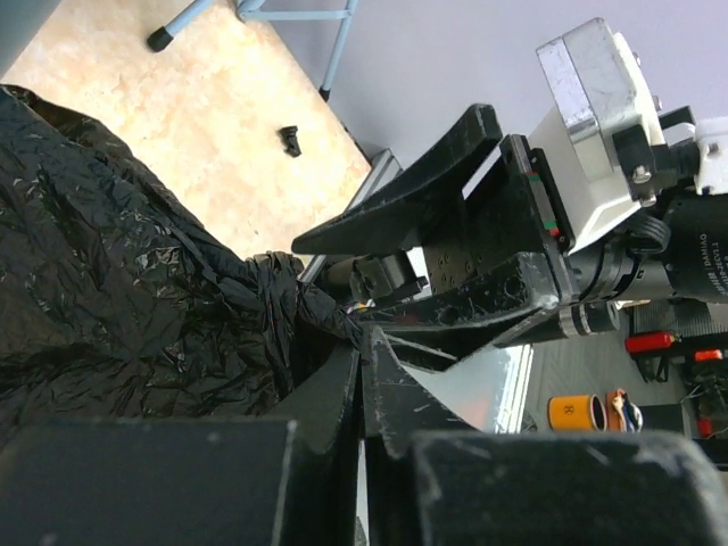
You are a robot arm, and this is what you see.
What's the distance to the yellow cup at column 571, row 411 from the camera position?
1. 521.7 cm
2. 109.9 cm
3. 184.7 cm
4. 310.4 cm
4
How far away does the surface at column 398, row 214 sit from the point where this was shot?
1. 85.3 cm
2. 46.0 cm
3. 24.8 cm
3
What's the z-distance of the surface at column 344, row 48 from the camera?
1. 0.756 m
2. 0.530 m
1
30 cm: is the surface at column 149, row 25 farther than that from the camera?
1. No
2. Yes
2
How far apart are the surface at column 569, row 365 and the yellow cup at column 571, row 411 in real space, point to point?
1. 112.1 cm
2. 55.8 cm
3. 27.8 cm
2
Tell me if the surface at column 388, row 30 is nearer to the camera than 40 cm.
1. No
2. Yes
1
